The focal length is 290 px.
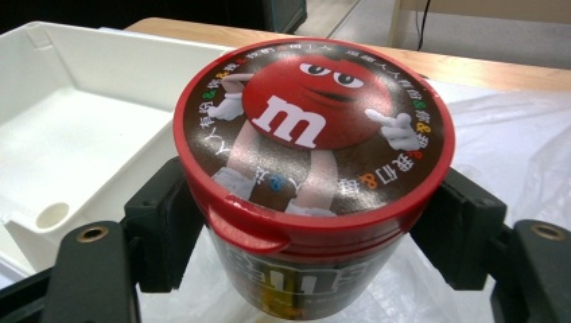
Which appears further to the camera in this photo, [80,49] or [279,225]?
[80,49]

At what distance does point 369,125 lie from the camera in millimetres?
71

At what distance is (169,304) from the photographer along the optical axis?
18.6 centimetres

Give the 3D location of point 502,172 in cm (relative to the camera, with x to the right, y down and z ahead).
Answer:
(17.3, 0.9, 23.1)

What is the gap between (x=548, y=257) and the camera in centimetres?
5.6

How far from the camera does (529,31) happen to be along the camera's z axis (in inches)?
68.26

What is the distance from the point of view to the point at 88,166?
287mm

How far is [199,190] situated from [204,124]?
18 mm

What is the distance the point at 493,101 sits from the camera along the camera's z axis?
0.292 meters

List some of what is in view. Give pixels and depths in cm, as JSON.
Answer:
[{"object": "tub", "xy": [313, 127], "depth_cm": 7.0}, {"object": "bag", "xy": [512, 135], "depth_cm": 25.7}]

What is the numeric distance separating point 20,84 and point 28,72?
0.057ft

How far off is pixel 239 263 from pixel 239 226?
15 mm

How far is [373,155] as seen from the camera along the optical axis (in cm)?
6.5

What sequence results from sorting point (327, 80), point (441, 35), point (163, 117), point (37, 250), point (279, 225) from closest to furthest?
point (279, 225)
point (327, 80)
point (37, 250)
point (163, 117)
point (441, 35)

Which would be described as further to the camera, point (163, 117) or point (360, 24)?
point (360, 24)

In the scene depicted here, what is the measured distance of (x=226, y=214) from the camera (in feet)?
0.195

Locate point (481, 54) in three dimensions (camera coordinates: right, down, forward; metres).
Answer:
(1.101, -0.598, 1.627)

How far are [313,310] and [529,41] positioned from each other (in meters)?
2.232
